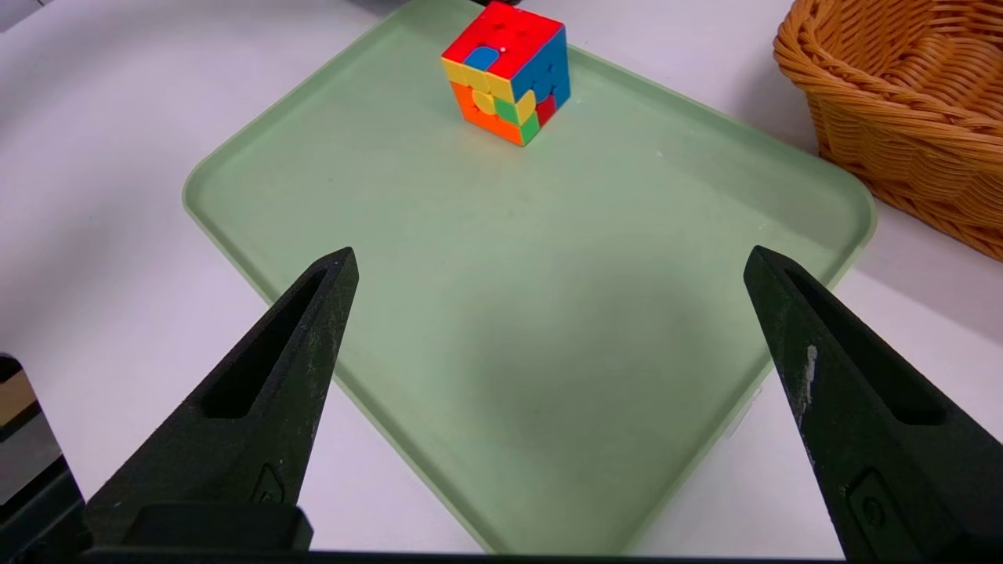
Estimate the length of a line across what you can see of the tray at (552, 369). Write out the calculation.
Actual size: about 27.3 cm
Edge pixels: (367, 415), (638, 77)
Size in the image = sqrt((638 - 367)^2 + (415 - 77)^2) = 433 px
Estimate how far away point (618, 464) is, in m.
0.236
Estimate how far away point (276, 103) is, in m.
0.393
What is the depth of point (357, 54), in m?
0.414
